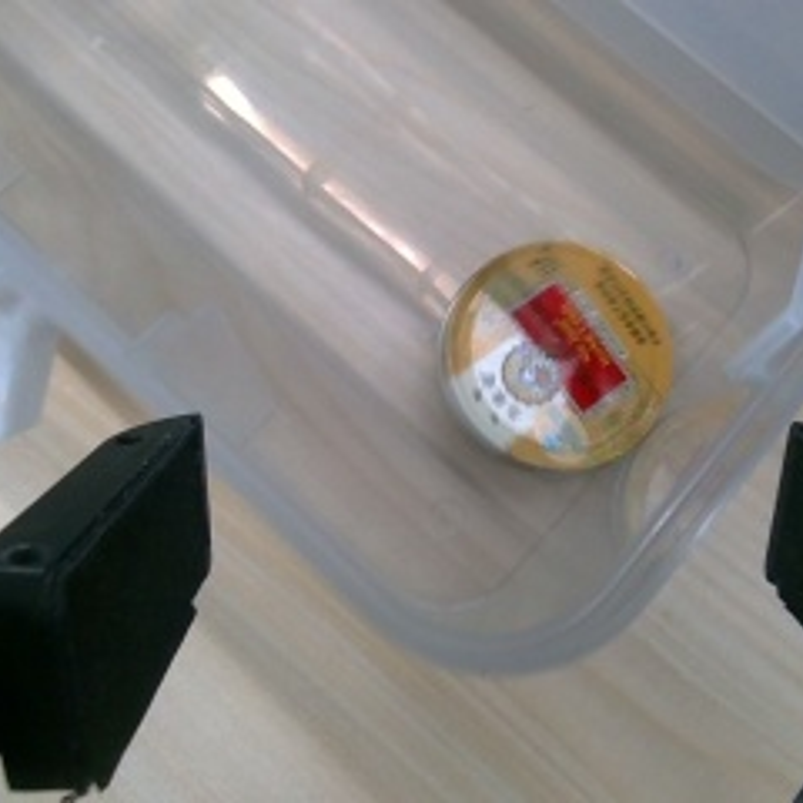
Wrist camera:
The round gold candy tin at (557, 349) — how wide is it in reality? 6.7 cm
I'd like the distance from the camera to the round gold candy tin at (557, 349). 21.2 cm
